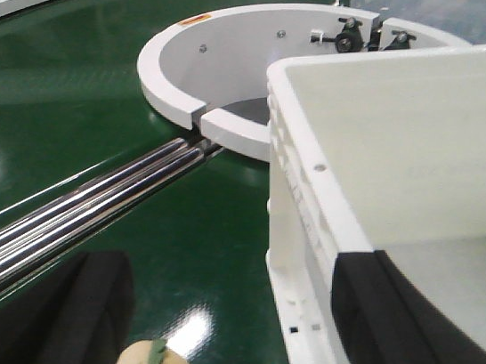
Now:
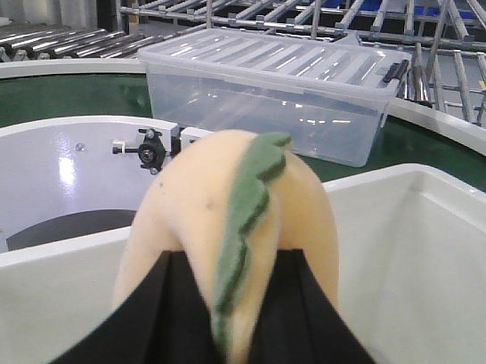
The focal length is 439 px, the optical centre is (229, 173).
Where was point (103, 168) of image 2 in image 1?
[298, 56]
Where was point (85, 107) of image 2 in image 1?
out of view
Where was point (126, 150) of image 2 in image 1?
[324, 39]
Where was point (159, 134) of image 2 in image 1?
[360, 24]
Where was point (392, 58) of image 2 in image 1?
out of view
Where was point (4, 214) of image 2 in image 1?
[214, 88]
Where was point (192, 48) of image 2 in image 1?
out of view
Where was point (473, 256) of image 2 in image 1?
out of view
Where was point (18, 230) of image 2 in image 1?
[223, 104]
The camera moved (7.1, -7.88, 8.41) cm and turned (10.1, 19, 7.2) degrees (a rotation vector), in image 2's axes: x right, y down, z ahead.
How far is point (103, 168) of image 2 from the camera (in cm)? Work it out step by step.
In image 1: (298, 56)
Lens distortion: small
Corrected for the turn = (298, 56) rotated by (-10.1, -19, -7.2) degrees = (141, 137)
Disparity in x = 141 - 103 = 38 px
Pixels from centre = 141 - 229 = -88 px
Depth = (focal length * move right - pixels from centre * move ahead) / disparity = (439 * 7.1 - (-88) * 8.41) / 38 = (3116.9 - (-740.08)) / 38 = 3856.98 / 38 = 101.5 cm
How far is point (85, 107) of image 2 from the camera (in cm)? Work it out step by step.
In image 1: out of view, so can't triangulate
Depth by eye ≈ 118.5 cm
